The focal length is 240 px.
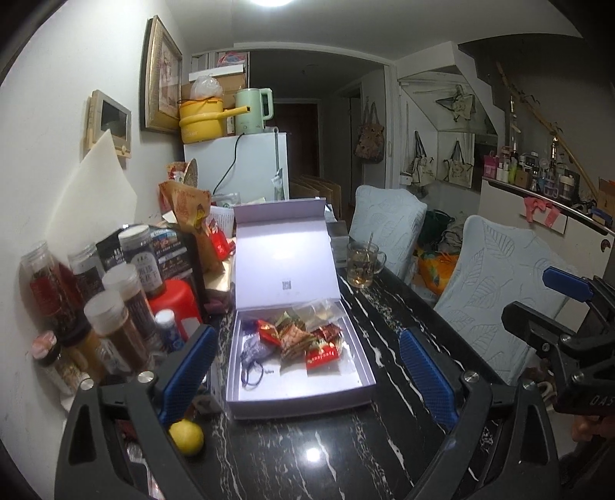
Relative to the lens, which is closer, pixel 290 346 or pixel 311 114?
pixel 290 346

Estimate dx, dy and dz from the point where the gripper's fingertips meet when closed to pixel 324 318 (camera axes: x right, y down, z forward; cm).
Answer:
(3.3, 7.1, 29.3)

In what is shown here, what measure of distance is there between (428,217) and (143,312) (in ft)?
7.35

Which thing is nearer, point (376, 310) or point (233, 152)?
point (376, 310)

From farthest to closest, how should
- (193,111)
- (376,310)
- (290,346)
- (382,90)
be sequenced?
(382,90) → (193,111) → (376,310) → (290,346)

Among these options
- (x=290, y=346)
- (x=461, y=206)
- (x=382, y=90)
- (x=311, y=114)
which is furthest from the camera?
(x=311, y=114)

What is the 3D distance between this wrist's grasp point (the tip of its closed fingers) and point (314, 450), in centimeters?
26.4

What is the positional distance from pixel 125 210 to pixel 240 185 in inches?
26.15

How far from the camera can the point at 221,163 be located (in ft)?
3.28

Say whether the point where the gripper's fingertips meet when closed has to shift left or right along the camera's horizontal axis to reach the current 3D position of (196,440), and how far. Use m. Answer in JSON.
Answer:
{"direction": "left", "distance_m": 0.151}

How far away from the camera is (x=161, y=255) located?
40.7 centimetres

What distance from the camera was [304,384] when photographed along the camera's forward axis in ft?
1.19

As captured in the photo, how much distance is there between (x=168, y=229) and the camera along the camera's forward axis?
423mm

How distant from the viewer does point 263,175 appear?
42.68 inches

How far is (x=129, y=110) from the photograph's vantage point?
0.47 meters

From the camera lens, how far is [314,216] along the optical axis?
0.58 metres

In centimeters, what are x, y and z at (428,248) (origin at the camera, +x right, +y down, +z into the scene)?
(118.6, -11.7, 206.9)

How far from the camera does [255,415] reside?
299mm

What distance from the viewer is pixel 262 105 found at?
0.98 metres

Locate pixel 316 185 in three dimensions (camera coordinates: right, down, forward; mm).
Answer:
(63, -473, 1438)

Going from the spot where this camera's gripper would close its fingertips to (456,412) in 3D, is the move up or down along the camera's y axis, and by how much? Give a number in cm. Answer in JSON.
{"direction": "down", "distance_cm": 1.7}

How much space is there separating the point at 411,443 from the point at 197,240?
0.55 m

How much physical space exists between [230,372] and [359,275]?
40.6 centimetres

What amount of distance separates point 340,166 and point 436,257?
7.593ft

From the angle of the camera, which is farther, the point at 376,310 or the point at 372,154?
the point at 372,154

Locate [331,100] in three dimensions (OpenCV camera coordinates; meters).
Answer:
(0.401, -2.498, 3.060)

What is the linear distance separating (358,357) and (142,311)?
347mm
